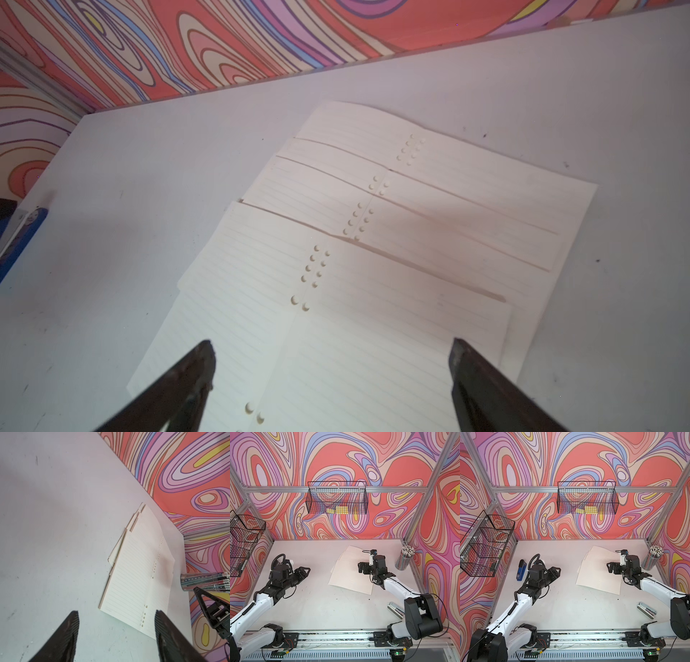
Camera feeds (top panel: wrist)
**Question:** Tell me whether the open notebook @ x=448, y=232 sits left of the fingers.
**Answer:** no

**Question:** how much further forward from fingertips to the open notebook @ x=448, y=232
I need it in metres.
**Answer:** To be level with the open notebook @ x=448, y=232, the gripper must still advance 0.128 metres.

